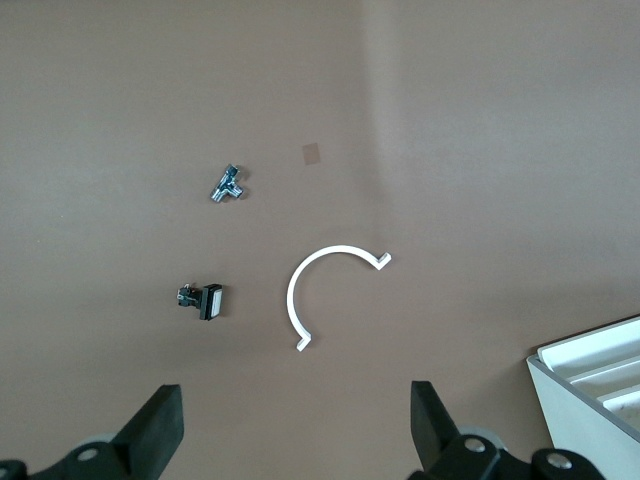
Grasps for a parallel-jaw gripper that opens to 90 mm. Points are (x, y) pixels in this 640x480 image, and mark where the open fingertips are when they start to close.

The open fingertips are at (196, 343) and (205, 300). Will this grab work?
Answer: No

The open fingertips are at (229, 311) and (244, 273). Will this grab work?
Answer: No

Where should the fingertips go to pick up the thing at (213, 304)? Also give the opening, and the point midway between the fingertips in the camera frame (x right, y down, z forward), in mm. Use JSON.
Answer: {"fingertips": [[196, 320], [203, 276]], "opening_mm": 69, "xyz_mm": [-189, 84, 595]}

